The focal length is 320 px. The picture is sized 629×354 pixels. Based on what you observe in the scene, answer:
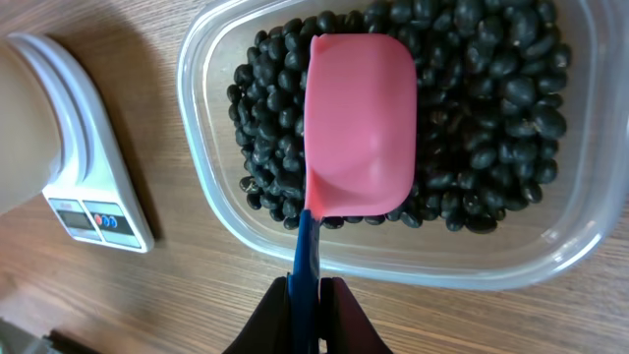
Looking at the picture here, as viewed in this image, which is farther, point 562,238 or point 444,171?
point 444,171

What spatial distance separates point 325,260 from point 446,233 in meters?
0.088

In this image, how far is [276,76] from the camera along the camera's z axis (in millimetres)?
140

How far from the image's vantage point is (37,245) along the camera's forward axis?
0.499 meters

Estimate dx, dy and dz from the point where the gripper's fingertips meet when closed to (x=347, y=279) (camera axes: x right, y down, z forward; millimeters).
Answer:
(27, 42, 143)

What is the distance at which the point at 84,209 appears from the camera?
13.41 inches

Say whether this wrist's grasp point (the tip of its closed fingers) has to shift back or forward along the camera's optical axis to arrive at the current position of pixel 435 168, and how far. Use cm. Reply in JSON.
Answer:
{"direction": "forward", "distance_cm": 3.7}

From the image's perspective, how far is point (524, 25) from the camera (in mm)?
100

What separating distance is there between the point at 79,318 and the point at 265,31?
2.046 feet

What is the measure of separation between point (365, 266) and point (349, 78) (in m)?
0.076

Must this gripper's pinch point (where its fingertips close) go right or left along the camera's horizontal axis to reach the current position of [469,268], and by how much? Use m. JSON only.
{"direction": "right", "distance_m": 0.058}

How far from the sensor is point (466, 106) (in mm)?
124

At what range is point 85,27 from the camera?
26.7 cm

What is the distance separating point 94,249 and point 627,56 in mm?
507

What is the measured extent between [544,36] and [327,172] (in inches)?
3.21

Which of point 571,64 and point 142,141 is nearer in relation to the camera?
point 571,64

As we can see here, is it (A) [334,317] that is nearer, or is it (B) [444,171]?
(A) [334,317]

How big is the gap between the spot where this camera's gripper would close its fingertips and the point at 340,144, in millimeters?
50

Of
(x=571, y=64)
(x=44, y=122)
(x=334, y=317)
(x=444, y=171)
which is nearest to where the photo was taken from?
(x=334, y=317)

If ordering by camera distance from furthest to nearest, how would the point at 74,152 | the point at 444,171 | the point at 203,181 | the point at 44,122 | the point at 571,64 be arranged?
the point at 74,152
the point at 44,122
the point at 203,181
the point at 444,171
the point at 571,64

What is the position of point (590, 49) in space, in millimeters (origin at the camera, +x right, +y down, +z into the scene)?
(77, -35, 87)

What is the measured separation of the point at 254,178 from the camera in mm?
161

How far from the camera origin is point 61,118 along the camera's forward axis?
0.263 m

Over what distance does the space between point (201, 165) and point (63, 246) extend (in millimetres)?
439

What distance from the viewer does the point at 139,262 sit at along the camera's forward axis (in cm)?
37.1

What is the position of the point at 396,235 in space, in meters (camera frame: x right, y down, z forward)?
(0.055, 0.038, 0.206)

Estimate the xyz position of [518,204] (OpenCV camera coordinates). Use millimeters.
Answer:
(79, 11, 121)
